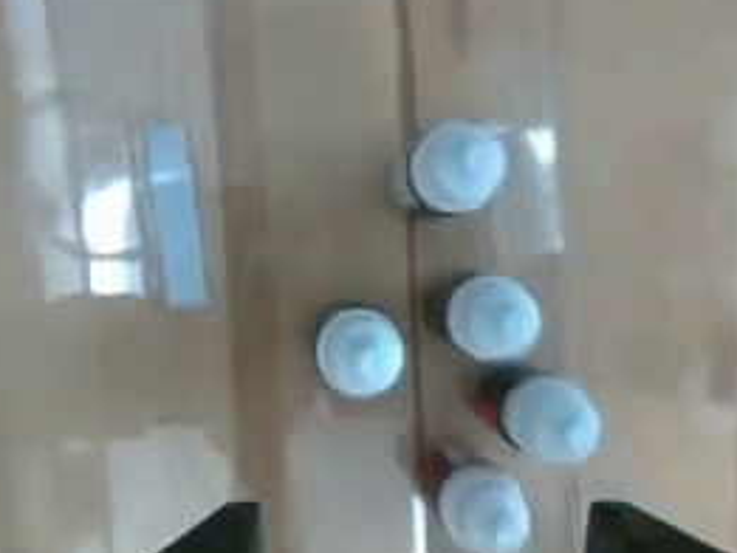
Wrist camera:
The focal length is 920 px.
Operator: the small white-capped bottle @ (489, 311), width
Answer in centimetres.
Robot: Approx. 2.0 cm
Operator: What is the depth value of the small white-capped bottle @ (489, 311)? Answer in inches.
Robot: Approx. 7.5 in
